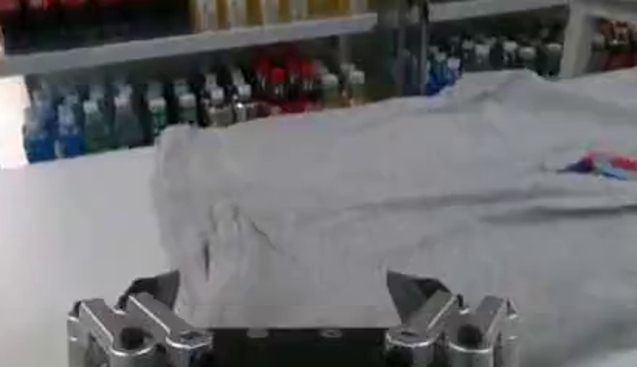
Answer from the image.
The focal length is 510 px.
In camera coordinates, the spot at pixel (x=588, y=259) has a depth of 29.6 cm.
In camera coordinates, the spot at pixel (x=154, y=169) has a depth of 39.7 cm.
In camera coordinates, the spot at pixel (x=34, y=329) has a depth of 24.6 cm.
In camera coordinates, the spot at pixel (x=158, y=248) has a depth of 30.6 cm.
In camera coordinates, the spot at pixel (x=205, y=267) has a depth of 29.2 cm.
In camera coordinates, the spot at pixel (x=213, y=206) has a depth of 34.9 cm.
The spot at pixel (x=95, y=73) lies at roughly 127.9 cm from the camera.
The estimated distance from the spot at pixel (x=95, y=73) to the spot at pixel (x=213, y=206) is 110.8 cm.
